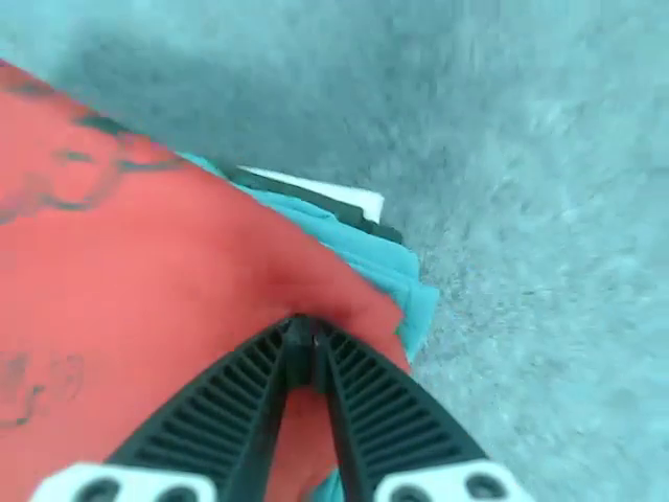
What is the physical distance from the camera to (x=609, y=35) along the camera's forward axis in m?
0.20

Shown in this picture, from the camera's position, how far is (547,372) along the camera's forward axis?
202 mm

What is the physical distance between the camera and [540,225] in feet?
0.66

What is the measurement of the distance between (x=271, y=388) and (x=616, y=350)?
168 millimetres

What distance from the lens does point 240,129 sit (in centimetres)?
18.9

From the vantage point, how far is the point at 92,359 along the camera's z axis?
13.8cm

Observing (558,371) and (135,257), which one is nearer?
(135,257)

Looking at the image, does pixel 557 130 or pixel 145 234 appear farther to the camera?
pixel 557 130

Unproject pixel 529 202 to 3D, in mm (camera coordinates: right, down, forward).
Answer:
(79, -21, 201)

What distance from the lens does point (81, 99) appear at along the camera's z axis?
0.18m

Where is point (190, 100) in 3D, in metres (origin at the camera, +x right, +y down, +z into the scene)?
(-0.061, -0.059, 0.187)

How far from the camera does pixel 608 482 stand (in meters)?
0.21

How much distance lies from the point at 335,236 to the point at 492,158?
89mm

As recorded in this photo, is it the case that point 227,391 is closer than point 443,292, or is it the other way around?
point 227,391

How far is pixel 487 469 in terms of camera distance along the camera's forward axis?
3.00 inches

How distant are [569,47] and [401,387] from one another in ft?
0.57

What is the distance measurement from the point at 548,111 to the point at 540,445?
0.14 metres
